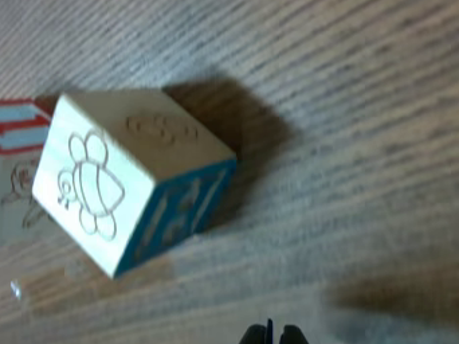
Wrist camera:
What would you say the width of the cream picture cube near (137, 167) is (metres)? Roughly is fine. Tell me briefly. Maybe 0.04 metres.
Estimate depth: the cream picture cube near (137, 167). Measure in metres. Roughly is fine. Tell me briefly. Looks like 0.08 metres.
